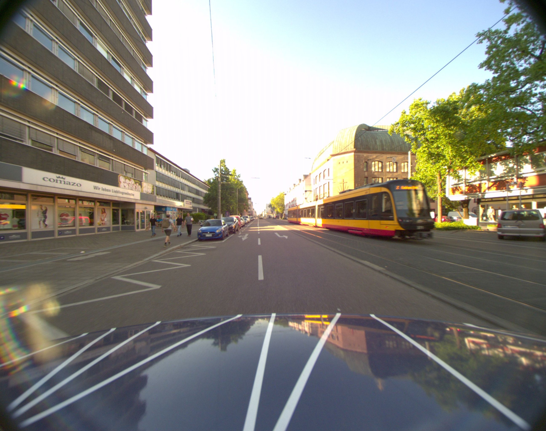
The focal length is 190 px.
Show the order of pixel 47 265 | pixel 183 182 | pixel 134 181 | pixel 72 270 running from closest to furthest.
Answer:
1. pixel 72 270
2. pixel 47 265
3. pixel 134 181
4. pixel 183 182

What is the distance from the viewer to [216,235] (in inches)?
505

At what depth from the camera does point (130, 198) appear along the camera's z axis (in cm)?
1744

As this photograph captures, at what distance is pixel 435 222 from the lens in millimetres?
8473

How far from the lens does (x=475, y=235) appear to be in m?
15.6

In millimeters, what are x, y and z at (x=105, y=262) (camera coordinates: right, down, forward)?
(-6384, 1702, 7248)

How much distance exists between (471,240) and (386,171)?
34.8 m

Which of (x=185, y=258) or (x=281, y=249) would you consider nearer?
(x=185, y=258)

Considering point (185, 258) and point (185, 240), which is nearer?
point (185, 258)

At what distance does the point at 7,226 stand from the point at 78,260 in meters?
7.04

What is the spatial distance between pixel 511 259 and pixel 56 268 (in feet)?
51.2

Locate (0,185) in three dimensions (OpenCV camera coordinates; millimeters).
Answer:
(-12121, -1422, 8487)

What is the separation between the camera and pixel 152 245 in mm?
11379

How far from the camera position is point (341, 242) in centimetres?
1126

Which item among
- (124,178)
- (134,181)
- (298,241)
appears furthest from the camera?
(134,181)

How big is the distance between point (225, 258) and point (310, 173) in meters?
60.4

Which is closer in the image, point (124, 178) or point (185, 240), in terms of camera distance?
point (185, 240)

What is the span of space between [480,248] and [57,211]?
2473cm

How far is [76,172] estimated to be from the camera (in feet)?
42.3

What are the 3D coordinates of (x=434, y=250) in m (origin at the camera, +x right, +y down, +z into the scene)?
(7.06, 1.46, 8.45)

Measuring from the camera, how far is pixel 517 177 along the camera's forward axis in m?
18.9

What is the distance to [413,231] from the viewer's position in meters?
8.64

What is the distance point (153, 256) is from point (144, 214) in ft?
45.4
